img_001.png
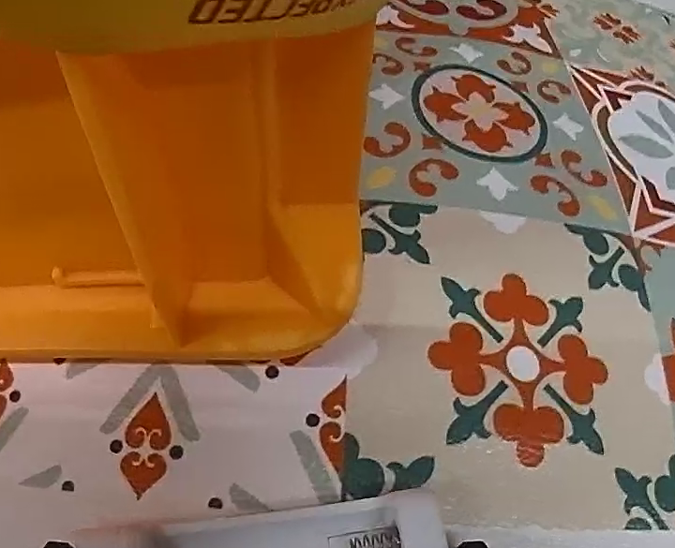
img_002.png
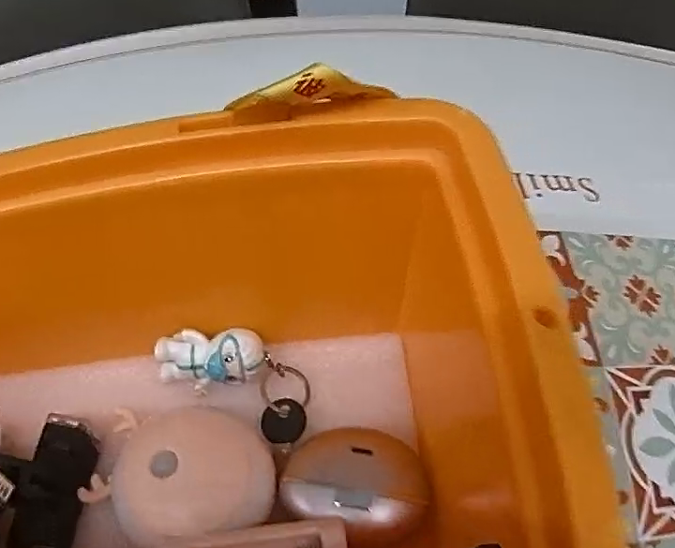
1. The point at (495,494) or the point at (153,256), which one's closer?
point at (495,494)
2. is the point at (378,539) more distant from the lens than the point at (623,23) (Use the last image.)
no
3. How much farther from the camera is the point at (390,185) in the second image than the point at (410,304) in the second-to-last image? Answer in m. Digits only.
0.064
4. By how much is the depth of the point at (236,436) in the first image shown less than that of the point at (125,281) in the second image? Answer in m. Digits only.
0.111
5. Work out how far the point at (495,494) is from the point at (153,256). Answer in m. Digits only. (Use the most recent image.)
0.160
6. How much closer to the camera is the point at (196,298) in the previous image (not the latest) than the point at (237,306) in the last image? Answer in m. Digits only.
0.136
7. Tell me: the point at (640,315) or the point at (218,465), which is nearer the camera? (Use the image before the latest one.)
point at (218,465)
